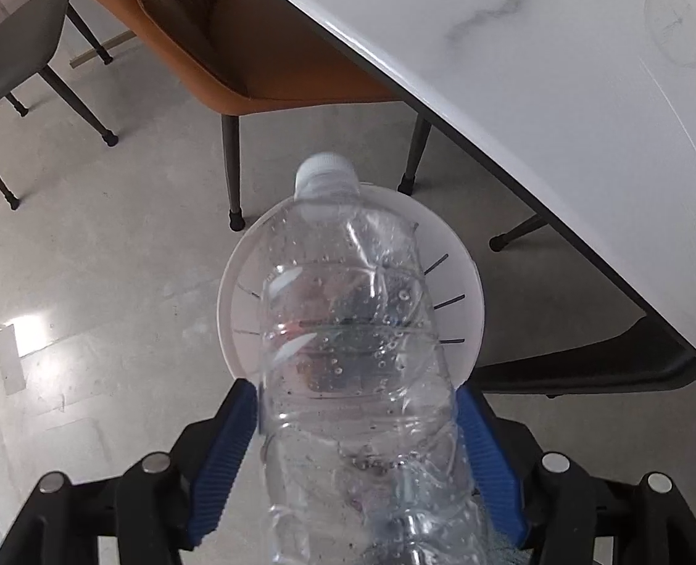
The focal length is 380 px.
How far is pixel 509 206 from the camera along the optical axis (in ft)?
3.186

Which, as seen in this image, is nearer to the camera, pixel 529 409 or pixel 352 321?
pixel 352 321

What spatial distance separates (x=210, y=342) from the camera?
2.830ft

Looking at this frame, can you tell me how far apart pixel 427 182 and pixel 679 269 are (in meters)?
0.859

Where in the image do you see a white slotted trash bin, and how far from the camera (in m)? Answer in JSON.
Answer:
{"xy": [244, 291], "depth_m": 0.389}

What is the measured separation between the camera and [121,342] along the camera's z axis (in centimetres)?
84.9

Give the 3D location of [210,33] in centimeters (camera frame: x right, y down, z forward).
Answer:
(-23.2, -42.1, 51.0)

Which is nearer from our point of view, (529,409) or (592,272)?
(529,409)

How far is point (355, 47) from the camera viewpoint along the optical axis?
0.512 ft

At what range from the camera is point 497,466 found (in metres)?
0.079

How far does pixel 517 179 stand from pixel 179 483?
6.29 inches

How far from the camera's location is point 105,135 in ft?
2.973

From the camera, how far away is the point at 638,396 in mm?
860

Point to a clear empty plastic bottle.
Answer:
(361, 390)

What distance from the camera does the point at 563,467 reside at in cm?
6.9

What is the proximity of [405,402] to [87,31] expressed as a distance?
145.7cm

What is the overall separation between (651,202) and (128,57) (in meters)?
1.508

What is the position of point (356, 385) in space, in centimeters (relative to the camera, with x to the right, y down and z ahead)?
(0.3, 3.4, 12.1)
